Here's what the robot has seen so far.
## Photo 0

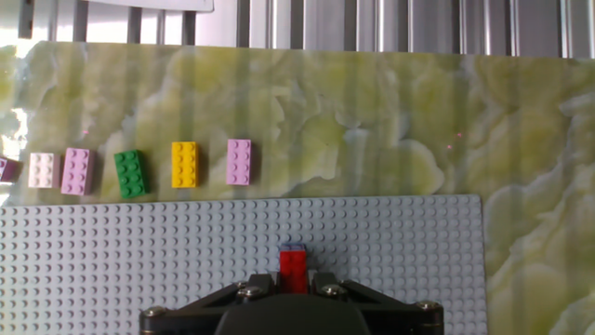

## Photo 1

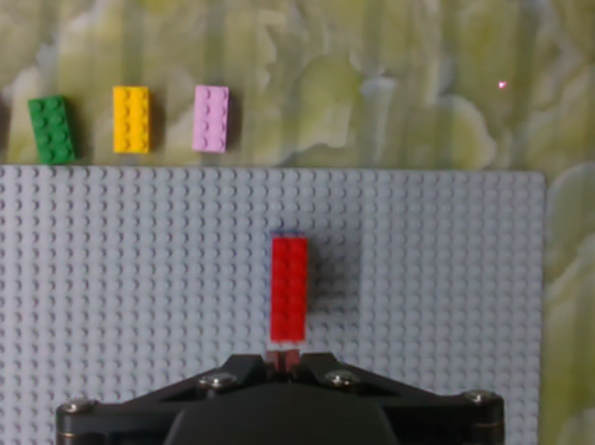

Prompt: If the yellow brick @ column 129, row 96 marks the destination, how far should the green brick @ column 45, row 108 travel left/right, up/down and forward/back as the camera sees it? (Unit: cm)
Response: 3.9 cm to the right, 0.6 cm up and 0.2 cm forward

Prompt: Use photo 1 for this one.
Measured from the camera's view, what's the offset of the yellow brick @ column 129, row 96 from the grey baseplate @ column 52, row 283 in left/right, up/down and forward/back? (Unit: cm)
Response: 3.9 cm to the right, 9.0 cm up and 0.8 cm back

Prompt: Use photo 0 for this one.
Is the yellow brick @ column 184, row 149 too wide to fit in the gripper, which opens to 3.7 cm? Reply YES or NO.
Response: NO

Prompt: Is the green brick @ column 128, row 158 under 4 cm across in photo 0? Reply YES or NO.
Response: YES

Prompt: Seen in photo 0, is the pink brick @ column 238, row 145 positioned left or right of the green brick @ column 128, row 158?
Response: right

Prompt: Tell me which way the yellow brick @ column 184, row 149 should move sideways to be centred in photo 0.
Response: right

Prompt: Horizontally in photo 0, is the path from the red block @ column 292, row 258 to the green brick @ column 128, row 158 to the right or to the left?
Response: left

